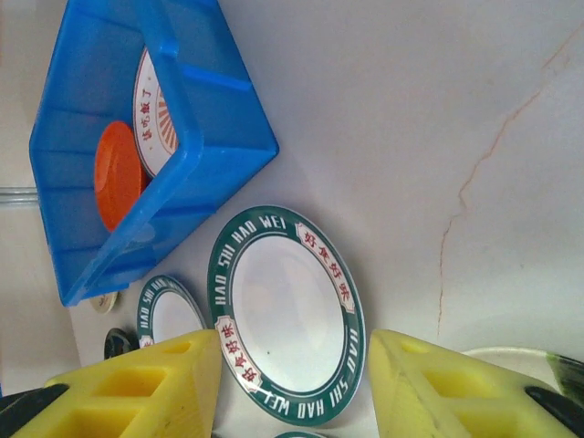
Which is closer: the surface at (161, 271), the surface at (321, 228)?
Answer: The surface at (321, 228).
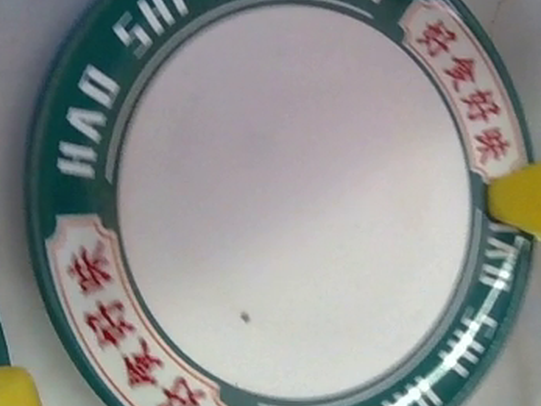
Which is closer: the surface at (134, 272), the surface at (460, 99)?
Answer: The surface at (134, 272).
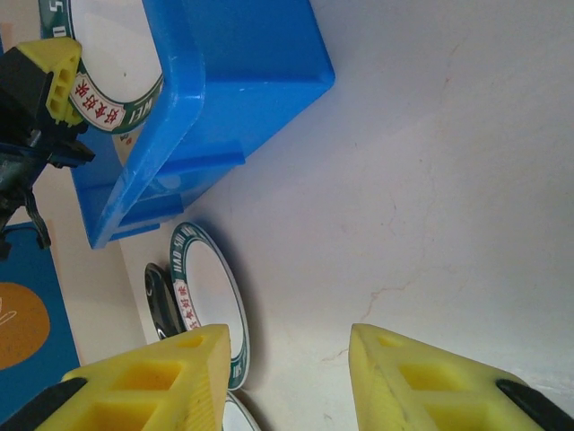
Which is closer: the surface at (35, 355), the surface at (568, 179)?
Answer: The surface at (568, 179).
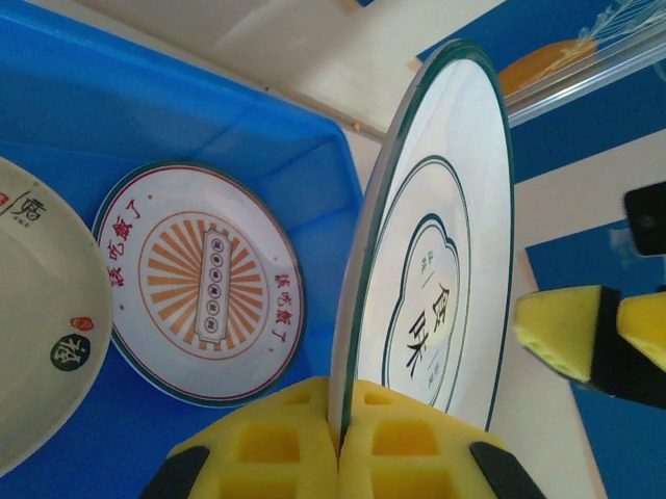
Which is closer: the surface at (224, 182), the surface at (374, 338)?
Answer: The surface at (374, 338).
